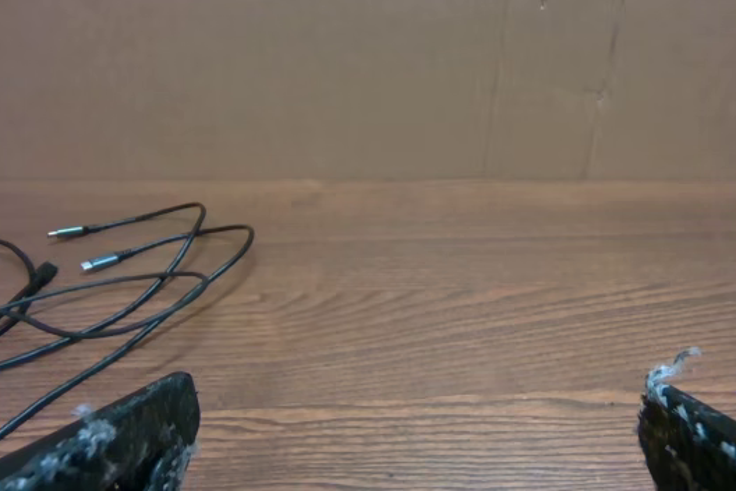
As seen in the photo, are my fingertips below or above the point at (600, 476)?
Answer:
above
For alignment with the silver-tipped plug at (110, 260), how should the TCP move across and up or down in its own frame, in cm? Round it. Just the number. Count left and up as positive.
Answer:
(+30, -13)
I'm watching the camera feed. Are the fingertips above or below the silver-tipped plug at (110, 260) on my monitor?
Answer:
below
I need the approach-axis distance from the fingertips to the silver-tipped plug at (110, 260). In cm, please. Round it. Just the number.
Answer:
30
